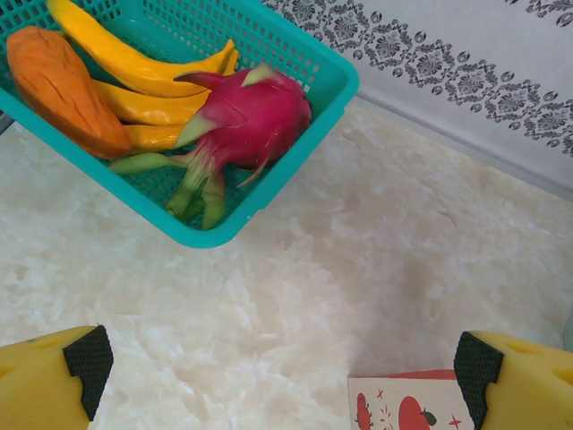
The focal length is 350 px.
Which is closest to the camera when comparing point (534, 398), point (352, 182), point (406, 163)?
point (534, 398)

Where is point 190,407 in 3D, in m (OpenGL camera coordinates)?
(-0.078, -0.164, -0.304)

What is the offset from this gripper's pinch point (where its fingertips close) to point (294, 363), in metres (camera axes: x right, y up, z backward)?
(0.012, -0.105, -0.243)

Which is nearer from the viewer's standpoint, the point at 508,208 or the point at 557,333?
the point at 557,333

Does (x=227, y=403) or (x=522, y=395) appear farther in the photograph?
(x=227, y=403)

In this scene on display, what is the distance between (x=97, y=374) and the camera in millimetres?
90

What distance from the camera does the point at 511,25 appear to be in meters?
0.387

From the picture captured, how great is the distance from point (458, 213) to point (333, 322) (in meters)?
0.229

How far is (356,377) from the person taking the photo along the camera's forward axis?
1.125 feet

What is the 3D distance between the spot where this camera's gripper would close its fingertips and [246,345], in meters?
0.258

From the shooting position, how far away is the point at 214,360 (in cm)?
32.3

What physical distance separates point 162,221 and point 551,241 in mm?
495

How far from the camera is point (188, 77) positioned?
1.196ft

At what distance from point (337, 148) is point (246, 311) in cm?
23.8

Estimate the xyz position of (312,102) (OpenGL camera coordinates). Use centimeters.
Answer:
(3.7, 13.4, -41.0)

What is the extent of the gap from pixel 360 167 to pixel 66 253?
1.127 ft

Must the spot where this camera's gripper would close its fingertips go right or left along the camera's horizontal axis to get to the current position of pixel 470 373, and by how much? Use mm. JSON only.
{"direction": "right", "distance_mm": 48}

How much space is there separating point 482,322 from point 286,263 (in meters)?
0.233

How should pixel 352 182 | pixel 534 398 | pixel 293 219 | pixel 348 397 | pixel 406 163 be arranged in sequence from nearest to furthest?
pixel 534 398, pixel 348 397, pixel 293 219, pixel 352 182, pixel 406 163

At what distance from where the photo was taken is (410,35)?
43.3 cm

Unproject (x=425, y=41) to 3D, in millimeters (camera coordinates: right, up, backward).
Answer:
(180, 219, -433)

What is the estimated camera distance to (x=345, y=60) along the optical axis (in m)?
0.372

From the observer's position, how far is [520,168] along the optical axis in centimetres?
51.8

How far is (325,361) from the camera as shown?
1.125 ft

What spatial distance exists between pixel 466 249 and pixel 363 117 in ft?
0.718

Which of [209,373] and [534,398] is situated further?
[209,373]

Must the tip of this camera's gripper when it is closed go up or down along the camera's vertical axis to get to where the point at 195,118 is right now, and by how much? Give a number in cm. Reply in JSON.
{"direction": "up", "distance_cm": 12.4}
